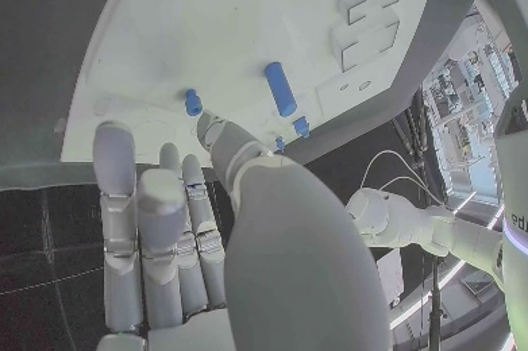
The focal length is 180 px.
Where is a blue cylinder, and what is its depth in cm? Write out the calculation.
Pixel: (274, 72)
Opposite edges: (271, 64), (290, 115)
Size in the image = √((290 - 271)² + (115 - 64)²) = 54 px
Real size ≈ 4.1 cm
Distance from the camera = focal length · real size / size in the image = 180 · 4.1 / 54 = 13.7 cm
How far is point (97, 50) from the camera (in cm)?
7.7
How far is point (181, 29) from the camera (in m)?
0.095
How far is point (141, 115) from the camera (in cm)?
15.1
